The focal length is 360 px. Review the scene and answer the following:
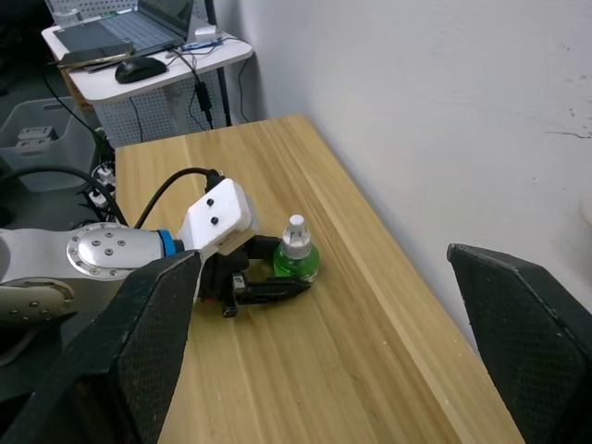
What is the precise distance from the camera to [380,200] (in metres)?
0.445

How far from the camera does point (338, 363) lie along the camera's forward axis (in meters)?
0.286

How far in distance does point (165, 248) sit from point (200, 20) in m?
0.808

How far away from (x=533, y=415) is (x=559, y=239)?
198mm

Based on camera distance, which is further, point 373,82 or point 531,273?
point 373,82

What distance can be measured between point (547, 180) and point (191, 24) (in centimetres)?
89.5

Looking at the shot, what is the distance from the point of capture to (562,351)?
0.061 metres

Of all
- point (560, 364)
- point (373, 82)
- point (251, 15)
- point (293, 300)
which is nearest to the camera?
point (560, 364)

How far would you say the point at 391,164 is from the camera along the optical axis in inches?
15.83

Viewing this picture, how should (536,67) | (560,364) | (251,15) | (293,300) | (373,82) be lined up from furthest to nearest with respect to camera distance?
(251,15), (373,82), (293,300), (536,67), (560,364)

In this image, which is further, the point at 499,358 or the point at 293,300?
the point at 293,300

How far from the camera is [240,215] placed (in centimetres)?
26.1

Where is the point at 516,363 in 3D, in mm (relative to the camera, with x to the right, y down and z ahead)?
(46, 29, 73)

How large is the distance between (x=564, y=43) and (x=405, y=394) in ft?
0.810

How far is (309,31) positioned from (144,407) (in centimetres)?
56.4

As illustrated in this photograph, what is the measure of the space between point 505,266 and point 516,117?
0.647 feet

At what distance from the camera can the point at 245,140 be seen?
503mm

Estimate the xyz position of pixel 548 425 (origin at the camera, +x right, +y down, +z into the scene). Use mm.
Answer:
(46, 36, 65)

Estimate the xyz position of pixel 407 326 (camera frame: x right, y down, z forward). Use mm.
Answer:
(96, 88, 308)

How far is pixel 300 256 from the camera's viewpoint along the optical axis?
33.2 centimetres

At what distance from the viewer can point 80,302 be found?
0.250 meters

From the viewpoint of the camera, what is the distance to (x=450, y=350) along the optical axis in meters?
0.294
